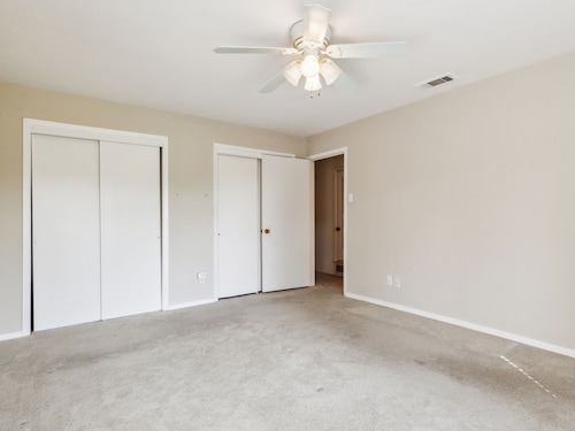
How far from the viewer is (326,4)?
2006 mm

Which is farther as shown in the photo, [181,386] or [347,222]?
[347,222]

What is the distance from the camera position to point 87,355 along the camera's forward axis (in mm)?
2847

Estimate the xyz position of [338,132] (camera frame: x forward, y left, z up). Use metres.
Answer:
(4.77, -0.78, 1.23)

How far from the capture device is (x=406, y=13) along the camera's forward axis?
2.06 metres

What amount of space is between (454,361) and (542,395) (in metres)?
0.60

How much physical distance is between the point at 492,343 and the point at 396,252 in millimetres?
1420

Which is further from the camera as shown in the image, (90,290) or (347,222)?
(347,222)

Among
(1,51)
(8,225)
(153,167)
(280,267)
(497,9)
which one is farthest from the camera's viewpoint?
(280,267)

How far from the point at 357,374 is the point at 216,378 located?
1003 millimetres

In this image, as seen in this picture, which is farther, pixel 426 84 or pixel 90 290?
pixel 90 290

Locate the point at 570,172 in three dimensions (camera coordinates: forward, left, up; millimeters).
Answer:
(2457, -2307, 346)

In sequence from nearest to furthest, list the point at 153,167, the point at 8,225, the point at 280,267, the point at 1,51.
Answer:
the point at 1,51, the point at 8,225, the point at 153,167, the point at 280,267

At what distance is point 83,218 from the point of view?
3.79m

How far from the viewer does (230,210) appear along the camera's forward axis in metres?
4.72

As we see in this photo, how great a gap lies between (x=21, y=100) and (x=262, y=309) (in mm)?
3343

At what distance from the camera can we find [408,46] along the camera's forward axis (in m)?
2.46

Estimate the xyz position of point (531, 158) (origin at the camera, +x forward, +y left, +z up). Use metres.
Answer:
(2.69, -2.16, 0.51)

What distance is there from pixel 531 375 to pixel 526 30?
8.10 feet

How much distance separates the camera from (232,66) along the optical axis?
2.87 metres

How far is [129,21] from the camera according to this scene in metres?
2.29

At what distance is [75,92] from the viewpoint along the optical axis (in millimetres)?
3626

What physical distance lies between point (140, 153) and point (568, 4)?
13.8ft
